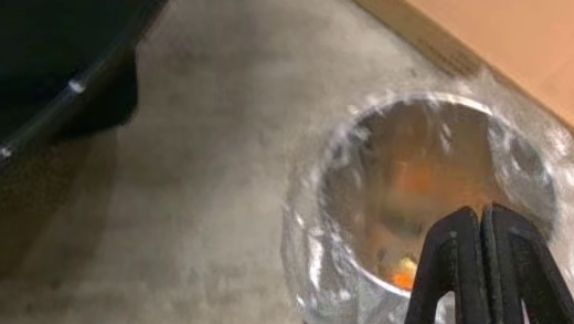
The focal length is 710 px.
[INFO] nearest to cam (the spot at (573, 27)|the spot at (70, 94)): spot at (70, 94)
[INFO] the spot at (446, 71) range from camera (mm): 1026
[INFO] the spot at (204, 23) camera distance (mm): 1093
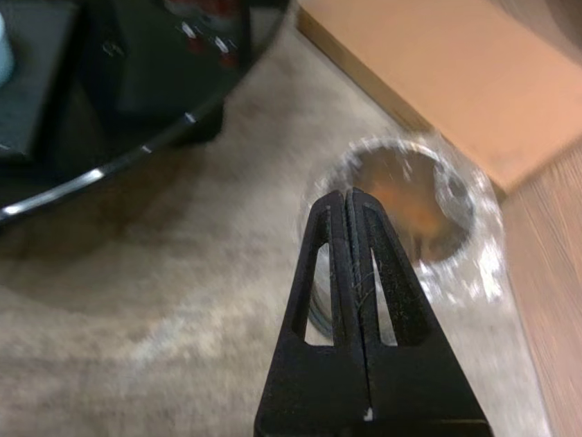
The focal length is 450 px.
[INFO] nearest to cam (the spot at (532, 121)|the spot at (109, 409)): spot at (109, 409)
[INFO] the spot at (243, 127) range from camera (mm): 1014
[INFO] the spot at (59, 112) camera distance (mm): 471
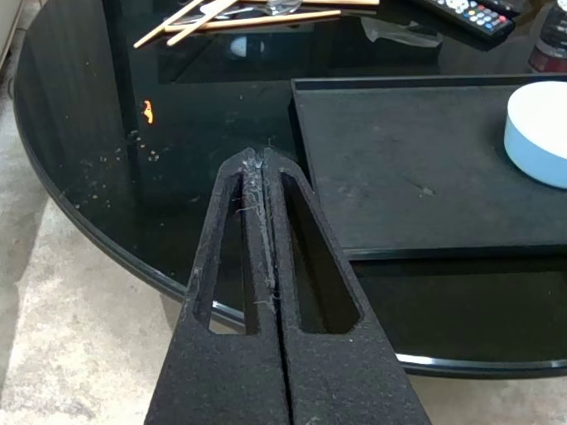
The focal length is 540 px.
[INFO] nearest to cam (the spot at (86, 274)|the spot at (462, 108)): spot at (462, 108)
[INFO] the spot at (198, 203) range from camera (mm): 482
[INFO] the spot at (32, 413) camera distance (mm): 781
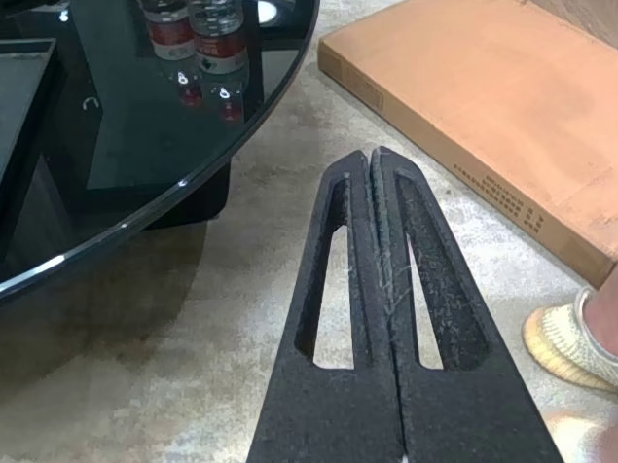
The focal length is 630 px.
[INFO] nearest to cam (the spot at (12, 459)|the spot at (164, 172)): spot at (164, 172)
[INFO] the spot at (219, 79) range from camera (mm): 602
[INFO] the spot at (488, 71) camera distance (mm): 1160
